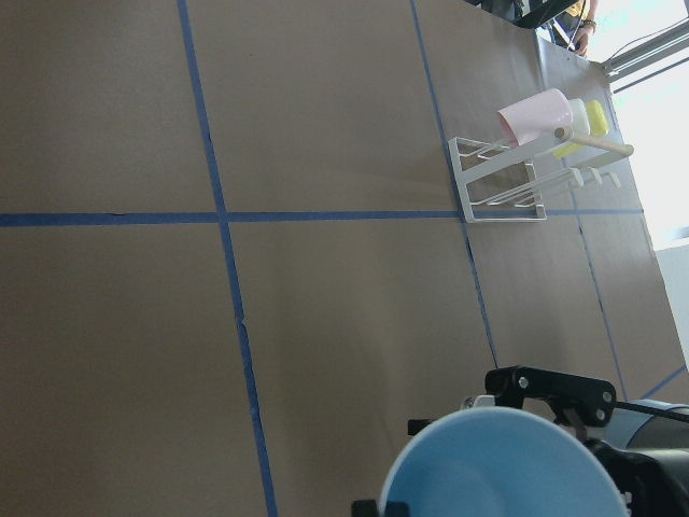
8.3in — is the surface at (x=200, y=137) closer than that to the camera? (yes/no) no
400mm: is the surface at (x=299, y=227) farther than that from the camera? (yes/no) yes
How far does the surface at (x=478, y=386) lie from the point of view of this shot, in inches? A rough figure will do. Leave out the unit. 27
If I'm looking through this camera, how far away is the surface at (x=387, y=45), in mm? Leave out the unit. 722
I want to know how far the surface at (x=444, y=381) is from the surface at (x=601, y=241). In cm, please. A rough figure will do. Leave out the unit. 63
